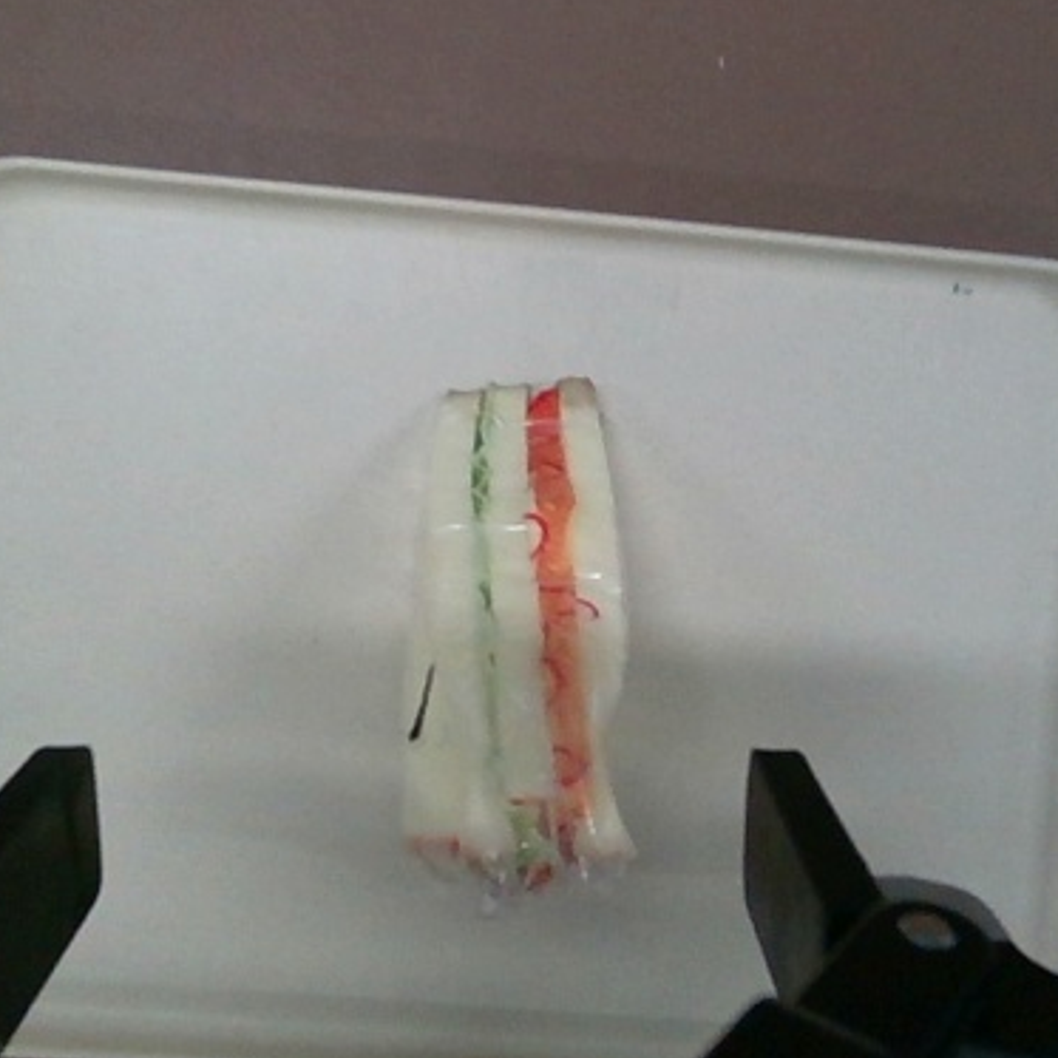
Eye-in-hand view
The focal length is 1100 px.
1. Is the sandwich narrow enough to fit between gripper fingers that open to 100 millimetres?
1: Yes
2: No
1
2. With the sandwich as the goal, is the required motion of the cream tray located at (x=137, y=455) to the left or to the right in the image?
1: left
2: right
2
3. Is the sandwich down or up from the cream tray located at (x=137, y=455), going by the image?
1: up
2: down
2
